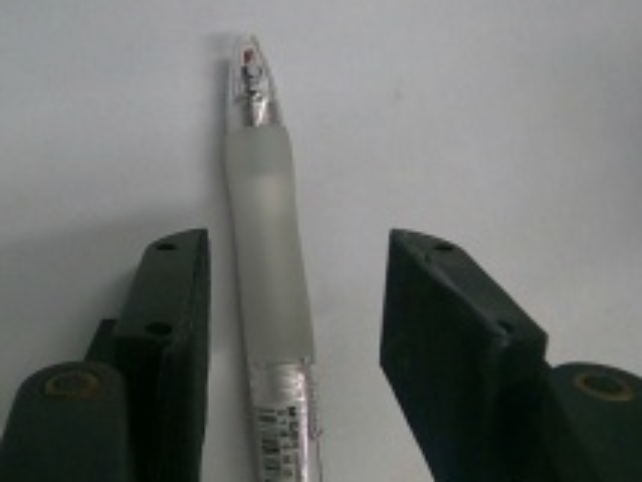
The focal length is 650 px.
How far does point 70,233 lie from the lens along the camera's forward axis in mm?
90

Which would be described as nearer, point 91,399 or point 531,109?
point 91,399

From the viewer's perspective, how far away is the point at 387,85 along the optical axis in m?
0.135

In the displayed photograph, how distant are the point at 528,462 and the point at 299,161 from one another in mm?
65

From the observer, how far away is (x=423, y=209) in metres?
0.140

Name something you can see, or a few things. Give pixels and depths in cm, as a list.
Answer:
- pen (275, 372): 10.5 cm

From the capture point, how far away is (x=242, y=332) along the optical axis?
10.8 centimetres

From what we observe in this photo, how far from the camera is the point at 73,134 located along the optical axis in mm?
92

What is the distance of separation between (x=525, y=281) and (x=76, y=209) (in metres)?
0.112

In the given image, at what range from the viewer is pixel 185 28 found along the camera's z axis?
0.344 ft

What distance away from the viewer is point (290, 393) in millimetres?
105

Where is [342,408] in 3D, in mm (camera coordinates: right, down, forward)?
(4, 32, 122)

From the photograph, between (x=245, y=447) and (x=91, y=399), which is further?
(x=245, y=447)

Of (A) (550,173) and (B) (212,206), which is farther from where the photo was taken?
(A) (550,173)

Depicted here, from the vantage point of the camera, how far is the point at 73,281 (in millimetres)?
90

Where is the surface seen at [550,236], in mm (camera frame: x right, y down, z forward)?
(57, -1, 171)

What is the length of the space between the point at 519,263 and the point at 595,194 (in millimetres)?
40

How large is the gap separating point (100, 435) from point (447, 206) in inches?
4.02
